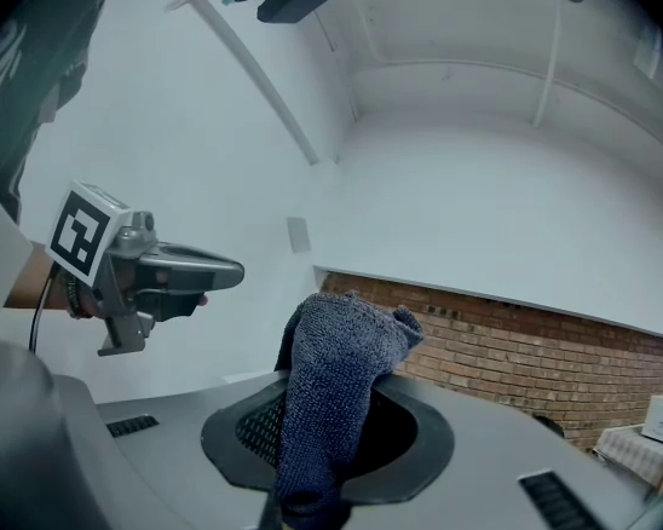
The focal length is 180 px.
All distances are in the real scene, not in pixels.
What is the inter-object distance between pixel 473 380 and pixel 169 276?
1.183 meters

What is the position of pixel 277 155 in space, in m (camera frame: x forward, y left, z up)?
(1.019, 0.324, 0.676)

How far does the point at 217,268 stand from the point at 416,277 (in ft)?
2.887

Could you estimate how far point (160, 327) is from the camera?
48.3 centimetres

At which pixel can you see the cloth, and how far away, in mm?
[334,372], 64 mm

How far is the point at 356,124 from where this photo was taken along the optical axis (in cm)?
145.7

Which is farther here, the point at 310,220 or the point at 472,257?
the point at 310,220

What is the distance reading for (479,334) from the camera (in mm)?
765

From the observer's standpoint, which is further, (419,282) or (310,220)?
(310,220)

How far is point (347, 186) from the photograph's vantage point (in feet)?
3.990

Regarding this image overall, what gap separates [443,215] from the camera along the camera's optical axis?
91.0cm

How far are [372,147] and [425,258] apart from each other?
0.974 m

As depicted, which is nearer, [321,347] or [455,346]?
[321,347]

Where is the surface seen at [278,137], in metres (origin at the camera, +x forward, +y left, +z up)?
(1.016, 0.324, 0.811)

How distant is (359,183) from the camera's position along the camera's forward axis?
1190 mm

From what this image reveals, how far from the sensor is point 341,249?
1.063 m

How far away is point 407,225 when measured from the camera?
0.968 meters

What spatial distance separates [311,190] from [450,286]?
1.042 m
